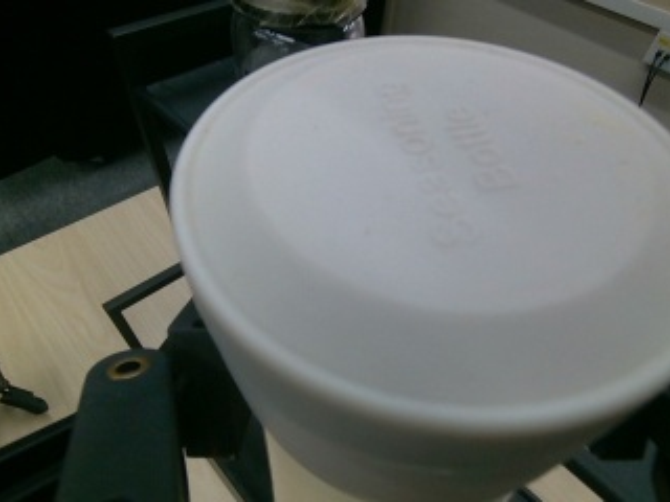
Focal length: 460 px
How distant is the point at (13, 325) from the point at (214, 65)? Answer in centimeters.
39.5 centimetres
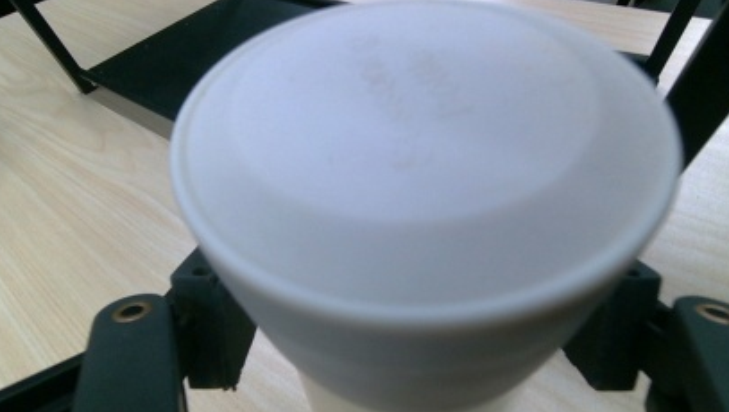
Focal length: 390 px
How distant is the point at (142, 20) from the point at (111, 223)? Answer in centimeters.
29.1 centimetres
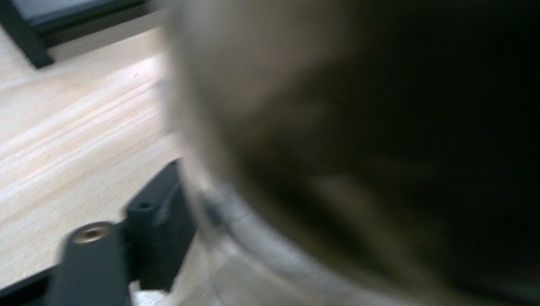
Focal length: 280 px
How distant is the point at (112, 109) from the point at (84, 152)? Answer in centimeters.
2.9 centimetres
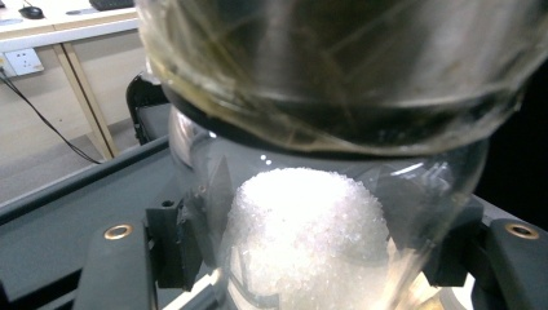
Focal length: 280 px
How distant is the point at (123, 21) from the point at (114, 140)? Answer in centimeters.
71.3 centimetres
